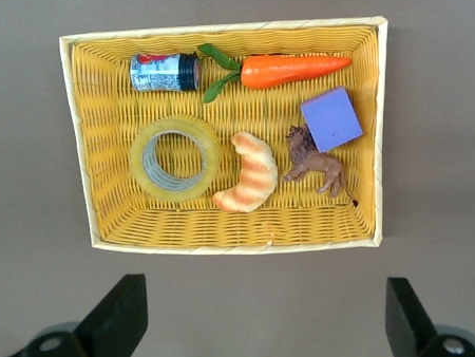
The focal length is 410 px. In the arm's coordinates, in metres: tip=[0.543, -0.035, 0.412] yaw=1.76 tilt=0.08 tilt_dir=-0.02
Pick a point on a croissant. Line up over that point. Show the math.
Croissant: pixel (258, 179)
Spot straight below the gripper: (290, 125)
Error right in the picture ≈ -0.043 m
Error up in the picture ≈ -0.067 m
Picture right, in the arm's axes = (cos(yaw), sin(yaw)) = (cos(1.76), sin(1.76)) = (-0.188, 0.982)
Picture up, in the arm's axes = (-sin(yaw), cos(yaw)) = (-0.982, -0.188)
Move = error right × picture right + error up × picture up = -0.043 × (-0.188, 0.982) + (-0.067) × (-0.982, -0.188) = (0.074, -0.030) m
Target = tip + move = (0.543, -0.035) + (0.074, -0.030) = (0.617, -0.065) m
Length of the move = √(0.074² + (-0.030)²) = 0.080 m
Lined up before the move (within 0.02 m)? 0.080 ≥ 0.02, so no
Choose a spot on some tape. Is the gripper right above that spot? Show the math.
Tape: pixel (169, 188)
Spot straight below the gripper: (290, 125)
Error right in the picture ≈ -0.161 m
Error up in the picture ≈ -0.077 m
Picture right, in the arm's axes = (cos(yaw), sin(yaw)) = (cos(1.76), sin(1.76)) = (-0.188, 0.982)
Picture up, in the arm's axes = (-sin(yaw), cos(yaw)) = (-0.982, -0.188)
Move = error right × picture right + error up × picture up = -0.161 × (-0.188, 0.982) + (-0.077) × (-0.982, -0.188) = (0.106, -0.144) m
Target = tip + move = (0.543, -0.035) + (0.106, -0.144) = (0.649, -0.179) m
Length of the move = √(0.106² + (-0.144)²) = 0.179 m
Lined up (within 0.02 m)? 0.179 ≥ 0.02, so no
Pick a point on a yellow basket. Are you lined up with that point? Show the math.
Yellow basket: pixel (298, 220)
Spot straight below the gripper: (290, 125)
Error right in the picture ≈ 0.008 m
Error up in the picture ≈ -0.132 m
Picture right, in the arm's axes = (cos(yaw), sin(yaw)) = (cos(1.76), sin(1.76)) = (-0.188, 0.982)
Picture up, in the arm's axes = (-sin(yaw), cos(yaw)) = (-0.982, -0.188)
Move = error right × picture right + error up × picture up = 0.008 × (-0.188, 0.982) + (-0.132) × (-0.982, -0.188) = (0.128, 0.033) m
Target = tip + move = (0.543, -0.035) + (0.128, 0.033) = (0.671, -0.002) m
Length of the move = √(0.128² + 0.033²) = 0.132 m
Lined up (within 0.02 m)? 0.132 ≥ 0.02, so no
